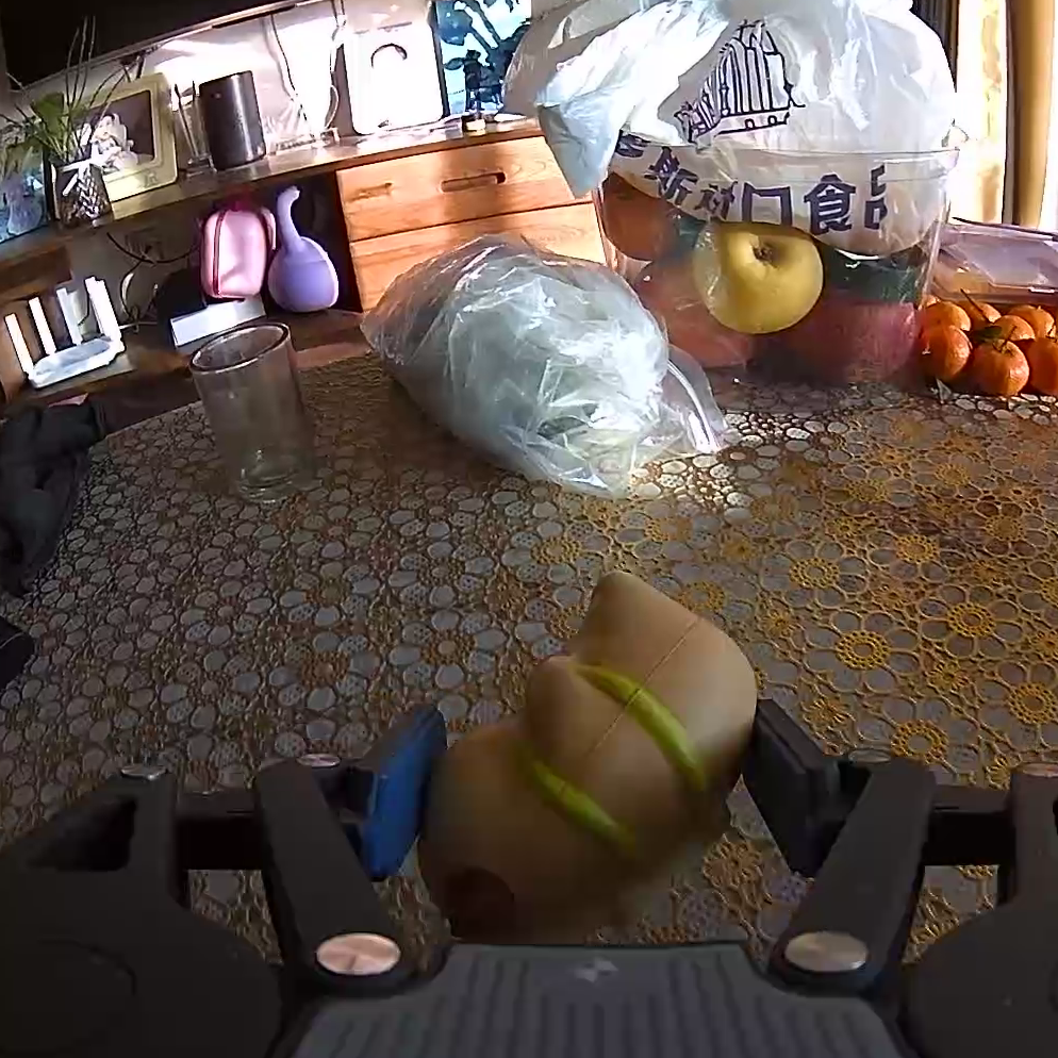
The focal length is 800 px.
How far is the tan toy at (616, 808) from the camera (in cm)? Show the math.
Physical span ≈ 3.6 cm
Endpoints: (513, 715), (675, 861)
Apparent span = √((675 - 513)² + (861 - 715)²) = 218 px
Distance = focal length · physical span / apparent span = 800 · 3.6 / 218 = 13.2 cm
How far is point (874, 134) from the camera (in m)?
0.318
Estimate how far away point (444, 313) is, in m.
0.381
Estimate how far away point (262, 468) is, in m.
0.385
